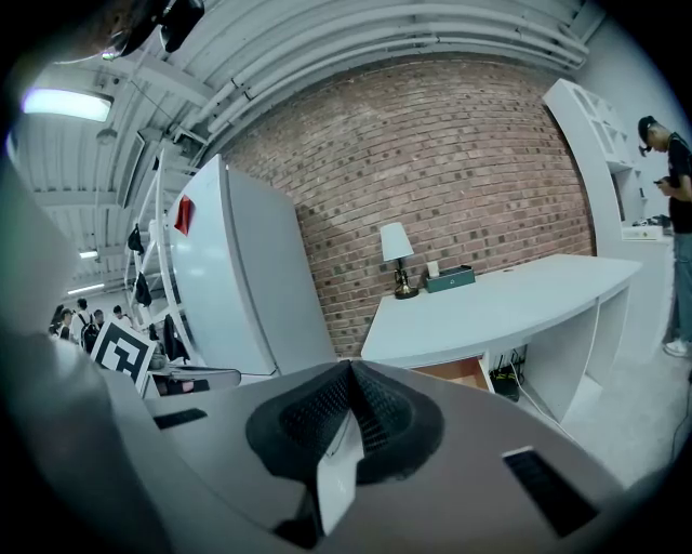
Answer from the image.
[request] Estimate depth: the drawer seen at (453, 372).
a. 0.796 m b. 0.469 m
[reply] b
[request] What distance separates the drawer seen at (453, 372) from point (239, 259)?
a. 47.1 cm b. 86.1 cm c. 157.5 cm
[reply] b
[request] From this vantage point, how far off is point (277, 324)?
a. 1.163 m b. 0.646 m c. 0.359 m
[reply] b
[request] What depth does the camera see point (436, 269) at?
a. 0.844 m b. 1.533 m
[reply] a
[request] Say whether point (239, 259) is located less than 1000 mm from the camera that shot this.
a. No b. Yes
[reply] b
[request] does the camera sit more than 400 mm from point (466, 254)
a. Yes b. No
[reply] a
